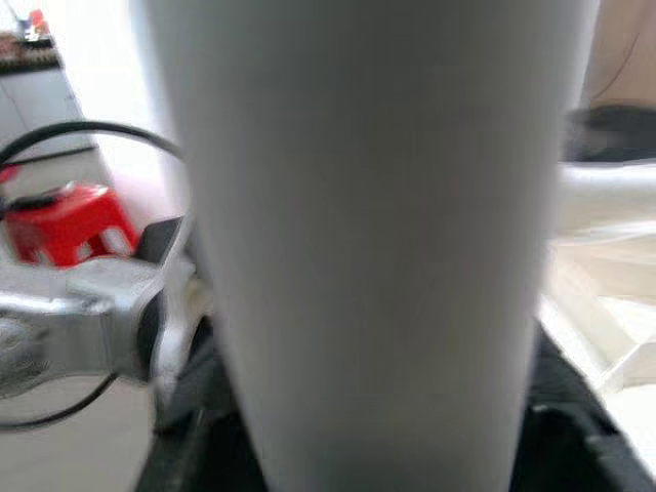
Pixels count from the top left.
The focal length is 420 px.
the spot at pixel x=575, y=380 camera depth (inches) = 2.6
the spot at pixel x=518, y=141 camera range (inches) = 1.7
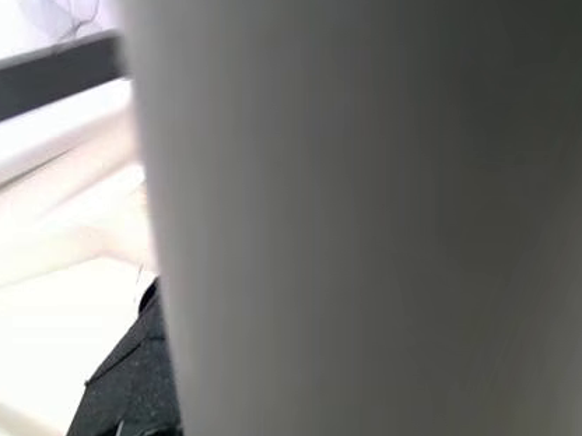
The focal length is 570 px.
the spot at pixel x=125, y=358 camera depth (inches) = 2.9
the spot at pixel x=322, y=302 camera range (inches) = 2.0
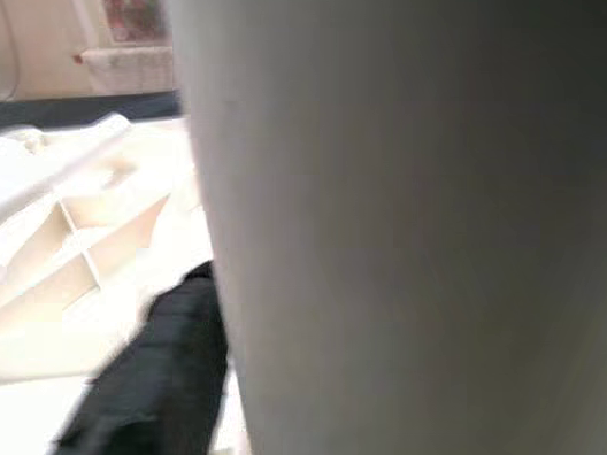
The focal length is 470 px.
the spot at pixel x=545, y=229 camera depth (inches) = 1.7
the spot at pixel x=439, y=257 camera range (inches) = 1.8
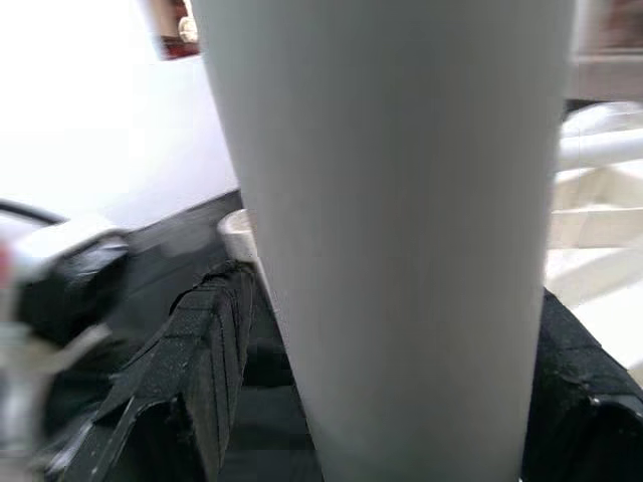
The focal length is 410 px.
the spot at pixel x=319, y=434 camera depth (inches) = 2.6
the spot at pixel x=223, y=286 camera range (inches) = 3.4
